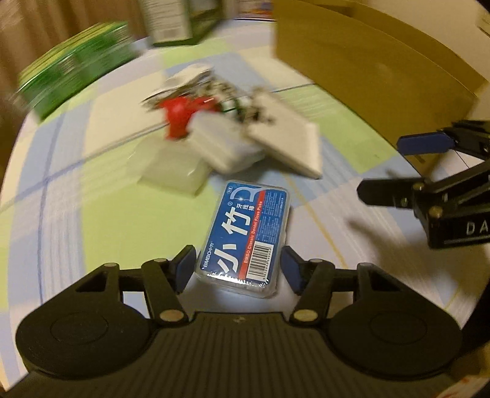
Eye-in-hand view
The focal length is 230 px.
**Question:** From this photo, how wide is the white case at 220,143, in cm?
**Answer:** About 6.8 centimetres across.

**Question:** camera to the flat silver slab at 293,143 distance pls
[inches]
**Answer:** 8.6 inches or so.

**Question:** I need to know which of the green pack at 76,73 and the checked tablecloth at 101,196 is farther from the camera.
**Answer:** The green pack, I'd say.

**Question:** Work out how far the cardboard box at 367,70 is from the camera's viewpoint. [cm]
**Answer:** 21.3 centimetres, roughly.

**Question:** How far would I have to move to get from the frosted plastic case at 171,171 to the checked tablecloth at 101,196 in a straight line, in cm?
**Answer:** Roughly 9.1 centimetres.

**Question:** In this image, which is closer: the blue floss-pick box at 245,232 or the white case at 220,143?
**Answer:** Going with the blue floss-pick box.

